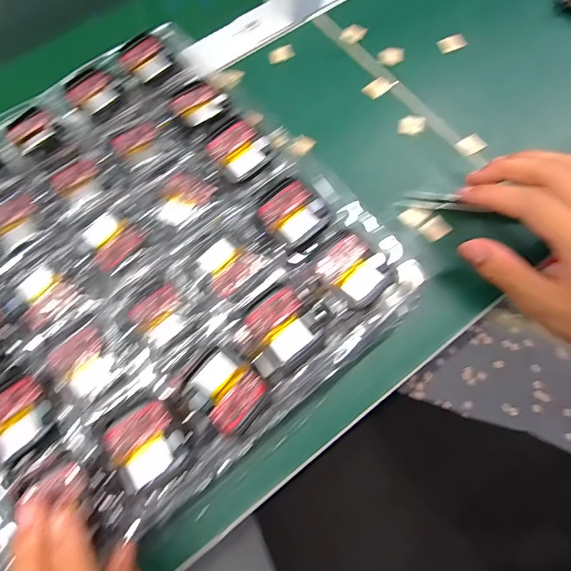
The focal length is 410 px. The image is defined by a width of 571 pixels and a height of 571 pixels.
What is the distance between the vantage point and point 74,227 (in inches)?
9.99

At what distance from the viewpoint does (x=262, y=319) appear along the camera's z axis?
0.767ft

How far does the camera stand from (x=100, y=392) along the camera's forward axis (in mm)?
228

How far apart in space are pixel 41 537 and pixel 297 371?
140mm

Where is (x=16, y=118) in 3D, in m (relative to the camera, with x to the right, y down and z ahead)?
(-0.196, -0.123, 0.274)

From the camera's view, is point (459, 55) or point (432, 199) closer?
point (432, 199)

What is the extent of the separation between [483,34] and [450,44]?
12.0cm

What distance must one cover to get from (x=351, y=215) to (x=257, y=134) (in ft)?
0.274

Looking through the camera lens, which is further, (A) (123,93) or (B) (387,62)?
(B) (387,62)

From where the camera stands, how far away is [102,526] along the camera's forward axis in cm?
21.1

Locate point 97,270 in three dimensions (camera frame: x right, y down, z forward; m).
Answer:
(-0.119, -0.011, 0.249)

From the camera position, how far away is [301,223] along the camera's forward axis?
0.248 m

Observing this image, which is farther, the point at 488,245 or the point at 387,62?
the point at 387,62

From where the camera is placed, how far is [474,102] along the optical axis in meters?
0.482

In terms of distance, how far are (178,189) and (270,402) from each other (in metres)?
0.149

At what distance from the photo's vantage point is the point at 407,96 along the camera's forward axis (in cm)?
34.5

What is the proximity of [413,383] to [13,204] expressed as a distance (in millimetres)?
905

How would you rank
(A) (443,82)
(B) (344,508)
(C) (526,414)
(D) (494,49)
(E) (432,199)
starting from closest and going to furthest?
(E) (432,199) → (B) (344,508) → (D) (494,49) → (A) (443,82) → (C) (526,414)

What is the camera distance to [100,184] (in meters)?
0.268

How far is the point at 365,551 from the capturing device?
0.337 meters

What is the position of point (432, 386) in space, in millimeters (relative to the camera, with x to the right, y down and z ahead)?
(334, 223, 986)

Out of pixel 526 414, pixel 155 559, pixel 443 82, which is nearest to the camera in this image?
pixel 155 559

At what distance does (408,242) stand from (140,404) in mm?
217
